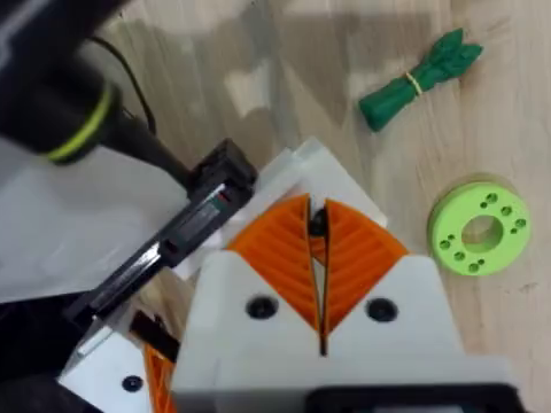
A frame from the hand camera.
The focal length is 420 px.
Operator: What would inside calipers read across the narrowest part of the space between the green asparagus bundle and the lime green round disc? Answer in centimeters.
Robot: 8.7cm
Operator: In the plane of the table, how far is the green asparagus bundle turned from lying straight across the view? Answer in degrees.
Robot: 39 degrees
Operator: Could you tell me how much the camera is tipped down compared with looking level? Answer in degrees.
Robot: 68 degrees
